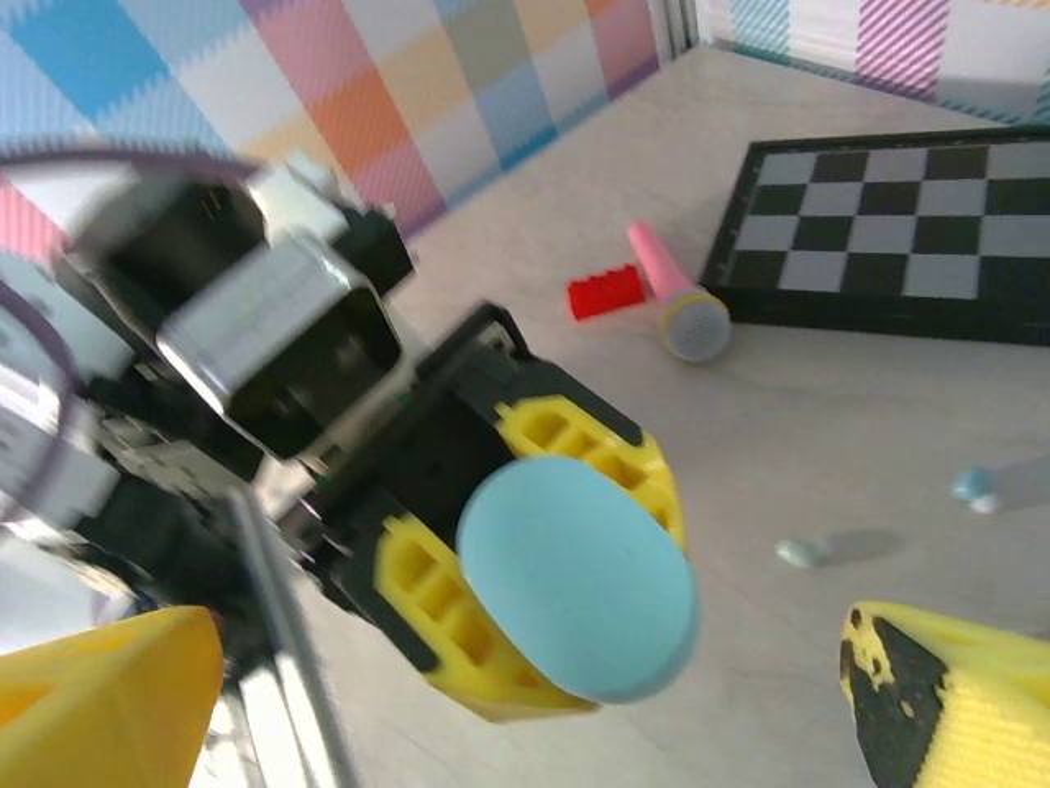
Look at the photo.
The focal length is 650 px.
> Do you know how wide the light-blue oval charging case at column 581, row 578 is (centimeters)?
3.9 centimeters
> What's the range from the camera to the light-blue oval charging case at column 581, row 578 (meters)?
0.136 meters
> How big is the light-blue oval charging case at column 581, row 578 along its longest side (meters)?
0.058 meters
